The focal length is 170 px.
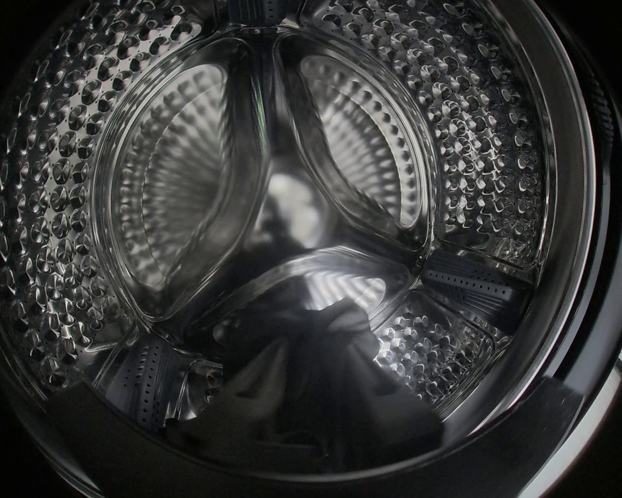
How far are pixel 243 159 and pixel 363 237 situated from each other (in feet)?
0.55

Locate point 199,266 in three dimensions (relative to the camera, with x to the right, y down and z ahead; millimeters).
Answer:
(-127, 20, 169)

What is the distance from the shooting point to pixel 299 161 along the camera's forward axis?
157 millimetres

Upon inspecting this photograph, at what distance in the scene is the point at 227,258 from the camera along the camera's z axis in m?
0.17

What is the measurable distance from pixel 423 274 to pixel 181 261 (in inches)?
13.30

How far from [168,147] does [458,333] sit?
417 mm

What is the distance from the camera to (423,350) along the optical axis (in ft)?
0.61

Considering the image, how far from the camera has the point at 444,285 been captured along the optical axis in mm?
195

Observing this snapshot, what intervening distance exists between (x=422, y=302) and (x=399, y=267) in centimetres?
6.9

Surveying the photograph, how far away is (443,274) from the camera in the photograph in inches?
7.86

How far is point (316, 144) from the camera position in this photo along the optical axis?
159 mm

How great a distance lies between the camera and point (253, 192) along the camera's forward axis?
155 millimetres

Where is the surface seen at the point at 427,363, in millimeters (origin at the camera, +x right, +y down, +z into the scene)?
(155, 153, 170)

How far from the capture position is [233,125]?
13.9cm

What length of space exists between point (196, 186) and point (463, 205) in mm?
342

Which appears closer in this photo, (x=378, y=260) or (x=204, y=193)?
(x=204, y=193)

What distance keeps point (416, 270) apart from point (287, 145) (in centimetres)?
27.7

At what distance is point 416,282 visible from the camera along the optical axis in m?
0.27

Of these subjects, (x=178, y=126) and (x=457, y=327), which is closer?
(x=178, y=126)

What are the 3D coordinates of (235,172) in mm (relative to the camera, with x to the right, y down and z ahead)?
(-74, -74, 148)

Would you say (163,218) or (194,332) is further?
(194,332)
